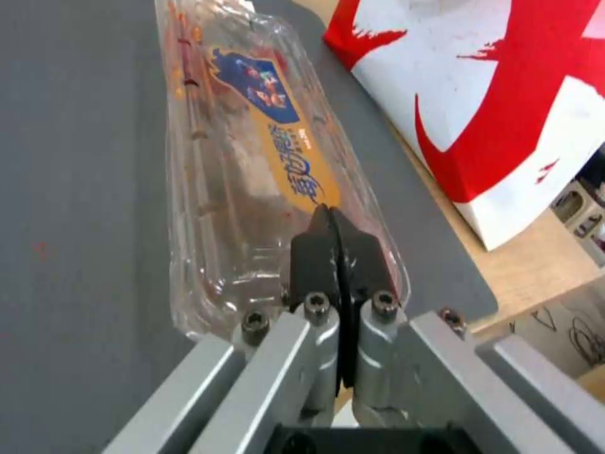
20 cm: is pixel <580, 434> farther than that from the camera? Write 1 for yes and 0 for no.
0

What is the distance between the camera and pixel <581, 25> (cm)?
21.7 cm

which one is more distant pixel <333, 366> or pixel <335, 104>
pixel <335, 104>

